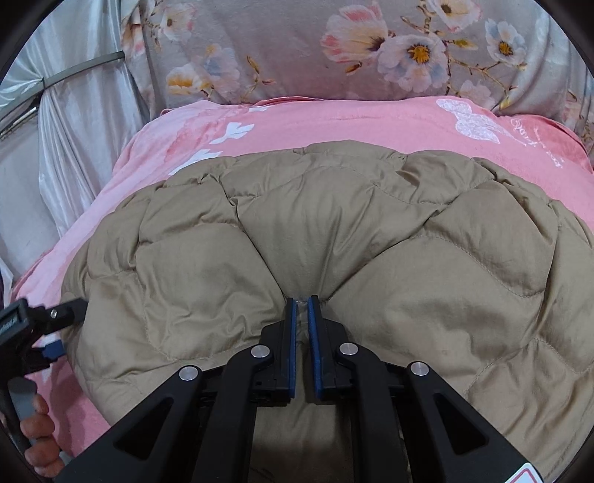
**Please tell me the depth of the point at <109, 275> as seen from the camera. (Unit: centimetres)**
~13.3 cm

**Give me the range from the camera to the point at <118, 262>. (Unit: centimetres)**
~13.7 cm

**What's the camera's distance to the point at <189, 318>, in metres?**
~0.112 m

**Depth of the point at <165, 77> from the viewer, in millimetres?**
~531 mm

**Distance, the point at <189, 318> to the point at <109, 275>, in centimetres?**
~9.1 cm

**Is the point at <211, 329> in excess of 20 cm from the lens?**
No

